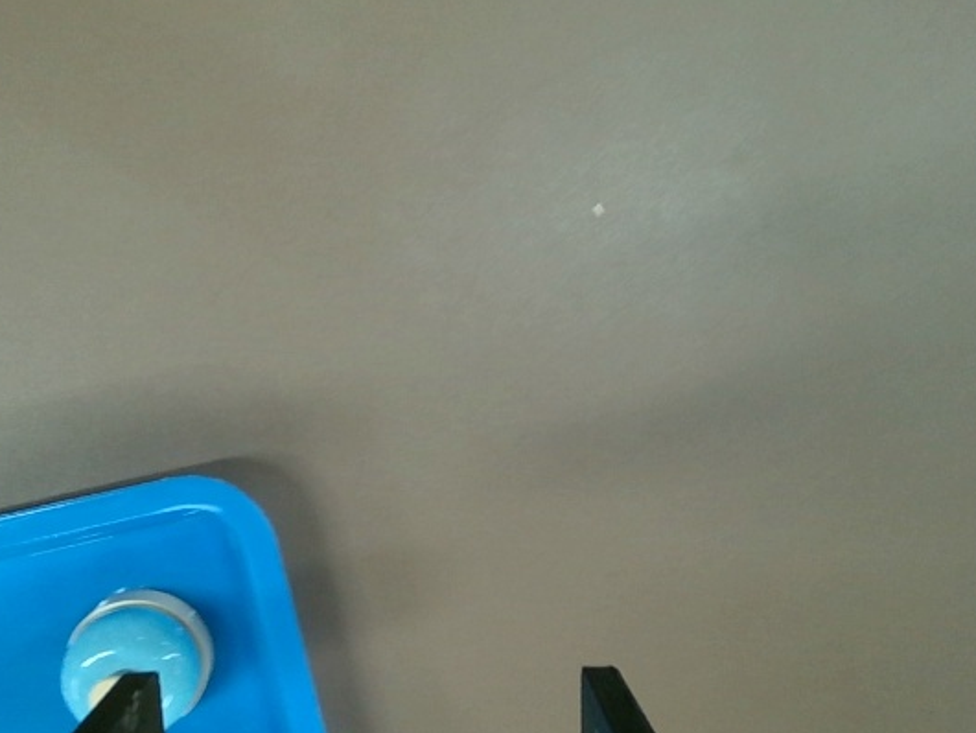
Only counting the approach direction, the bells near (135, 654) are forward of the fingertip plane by 13 centimeters.
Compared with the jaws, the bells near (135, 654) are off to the left.
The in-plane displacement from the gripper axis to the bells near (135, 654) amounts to 11 centimeters left and 5 centimeters down.
